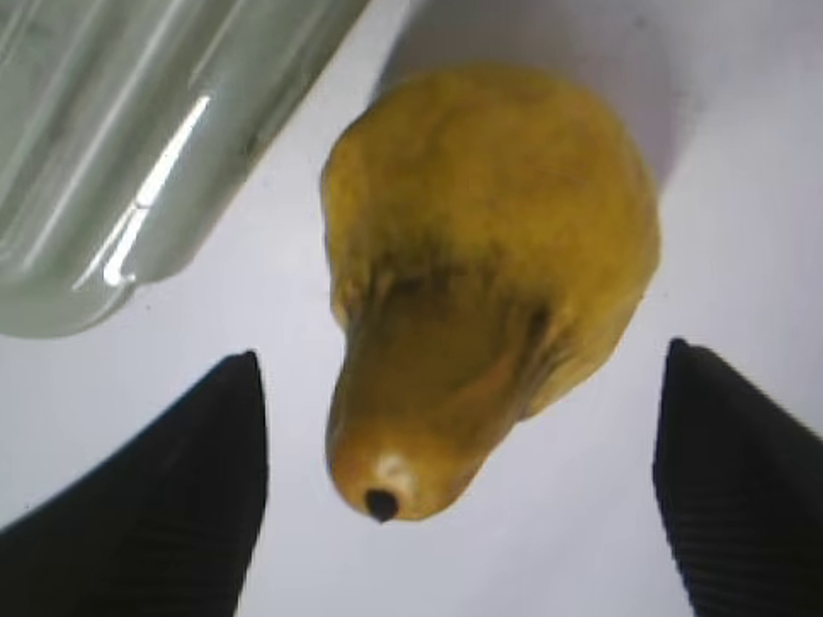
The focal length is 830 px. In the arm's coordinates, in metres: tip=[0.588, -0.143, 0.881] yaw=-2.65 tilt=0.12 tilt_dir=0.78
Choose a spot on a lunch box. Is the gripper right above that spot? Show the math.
Lunch box: pixel (107, 75)
Spot straight below the gripper: (460, 402)
Error right in the picture ≈ -0.059 m
Error up in the picture ≈ 0.040 m
Picture right, in the arm's axes = (cos(yaw), sin(yaw)) = (cos(-2.65), sin(-2.65)) = (-0.882, -0.472)
Picture up, in the arm's axes = (-sin(yaw), cos(yaw)) = (0.472, -0.882)
Move = error right × picture right + error up × picture up = -0.059 × (-0.882, -0.472) + 0.040 × (0.472, -0.882) = (0.071, -0.007) m
New position = tip + move = (0.588, -0.143) + (0.071, -0.007) = (0.659, -0.150) m
Distance to move = √(0.071² + (-0.007)²) = 0.071 m
Lined up (within 0.02 m)? 0.071 ≥ 0.02, so no
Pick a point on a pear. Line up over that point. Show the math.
Pear: pixel (499, 230)
Spot straight below the gripper: (460, 402)
Error right in the picture ≈ 0.003 m
Error up in the picture ≈ 0.016 m
Picture right, in the arm's axes = (cos(yaw), sin(yaw)) = (cos(-2.65), sin(-2.65)) = (-0.882, -0.472)
Picture up, in the arm's axes = (-sin(yaw), cos(yaw)) = (0.472, -0.882)
Move = error right × picture right + error up × picture up = 0.003 × (-0.882, -0.472) + 0.016 × (0.472, -0.882) = (0.005, -0.016) m
New position = tip + move = (0.588, -0.143) + (0.005, -0.016) = (0.593, -0.159) m
Distance to move = √(0.005² + (-0.016)²) = 0.017 m
Lined up to begin with (within 0.02 m)? 0.017 < 0.02, so yes
